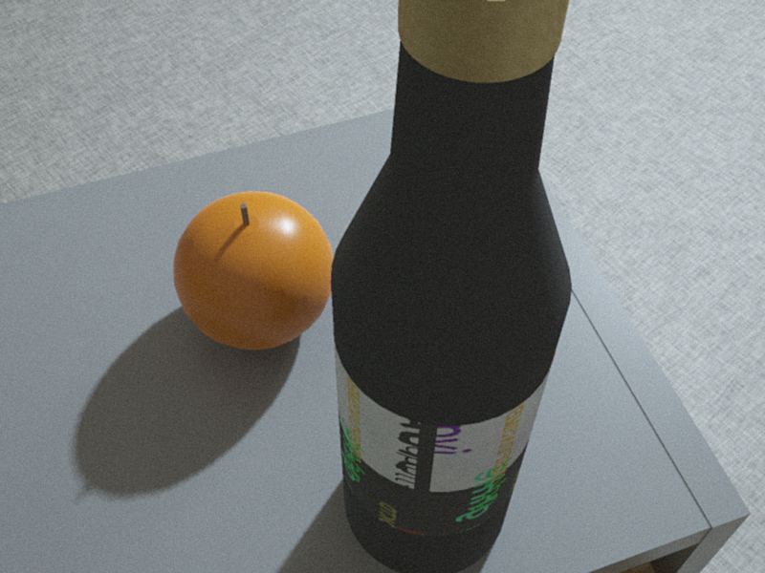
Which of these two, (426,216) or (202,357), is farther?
(202,357)

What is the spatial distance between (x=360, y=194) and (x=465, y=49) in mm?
276

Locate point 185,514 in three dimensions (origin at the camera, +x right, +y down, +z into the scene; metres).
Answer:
(-0.072, 0.083, 0.337)

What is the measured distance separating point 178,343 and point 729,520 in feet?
0.735

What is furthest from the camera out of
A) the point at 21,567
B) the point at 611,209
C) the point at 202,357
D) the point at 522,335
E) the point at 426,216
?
the point at 611,209

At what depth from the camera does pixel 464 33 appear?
0.152 meters

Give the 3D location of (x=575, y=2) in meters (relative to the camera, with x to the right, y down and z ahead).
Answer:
(0.267, -0.394, 1.279)

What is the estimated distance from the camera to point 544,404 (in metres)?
0.365

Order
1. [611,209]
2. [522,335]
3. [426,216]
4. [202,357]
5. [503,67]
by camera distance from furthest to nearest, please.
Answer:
[611,209] → [202,357] → [522,335] → [426,216] → [503,67]

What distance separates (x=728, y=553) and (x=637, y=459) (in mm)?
543

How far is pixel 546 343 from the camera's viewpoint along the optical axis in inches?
8.57

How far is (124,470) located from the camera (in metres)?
0.347

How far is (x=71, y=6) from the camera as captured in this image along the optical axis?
1265 mm

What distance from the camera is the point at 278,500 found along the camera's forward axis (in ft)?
1.117

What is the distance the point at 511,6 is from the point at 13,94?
1141 mm

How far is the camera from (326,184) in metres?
0.432

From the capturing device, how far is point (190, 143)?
3.651 feet

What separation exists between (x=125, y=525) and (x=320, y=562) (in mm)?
72

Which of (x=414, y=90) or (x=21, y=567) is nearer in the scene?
(x=414, y=90)

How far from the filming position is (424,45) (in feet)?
0.520

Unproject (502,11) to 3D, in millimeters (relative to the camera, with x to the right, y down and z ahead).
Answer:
(19, -44, 148)

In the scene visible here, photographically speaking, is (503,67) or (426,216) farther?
(426,216)

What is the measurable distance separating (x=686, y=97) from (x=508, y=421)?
1030mm
